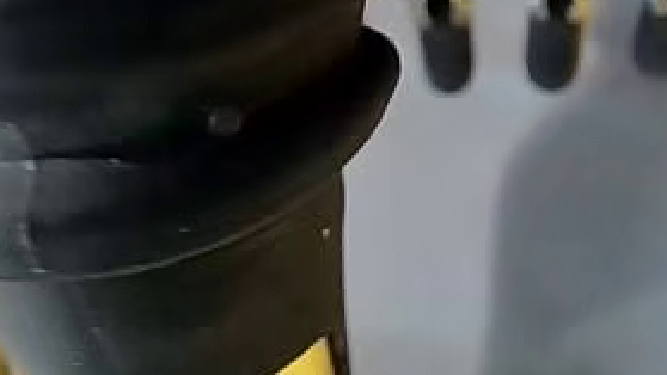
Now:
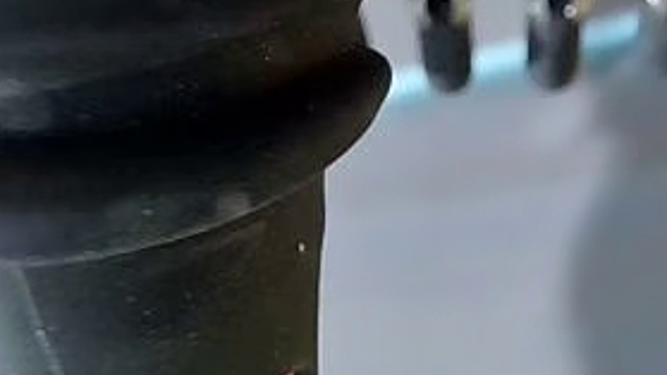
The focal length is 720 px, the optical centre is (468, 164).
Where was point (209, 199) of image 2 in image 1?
on the gripper
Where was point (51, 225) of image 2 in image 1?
on the gripper
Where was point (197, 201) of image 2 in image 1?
on the gripper
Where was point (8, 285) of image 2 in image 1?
on the gripper
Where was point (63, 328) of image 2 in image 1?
on the gripper
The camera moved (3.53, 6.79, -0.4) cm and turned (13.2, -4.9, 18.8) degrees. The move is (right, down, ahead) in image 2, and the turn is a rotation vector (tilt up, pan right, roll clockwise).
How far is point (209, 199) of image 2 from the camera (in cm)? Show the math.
Match in image 1: it moves with the camera, so can't triangulate
Estimated depth ≈ 6.1 cm
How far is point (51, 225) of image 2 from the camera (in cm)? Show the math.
Match in image 1: it moves with the camera, so can't triangulate
Estimated depth ≈ 5.7 cm
